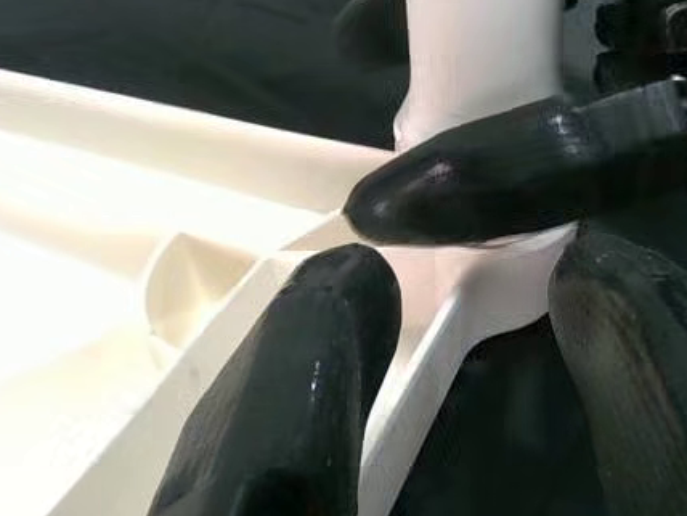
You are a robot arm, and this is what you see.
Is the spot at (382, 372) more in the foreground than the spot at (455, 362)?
yes
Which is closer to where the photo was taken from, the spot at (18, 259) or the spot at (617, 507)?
spot at (617, 507)
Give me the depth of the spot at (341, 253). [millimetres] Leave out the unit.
100
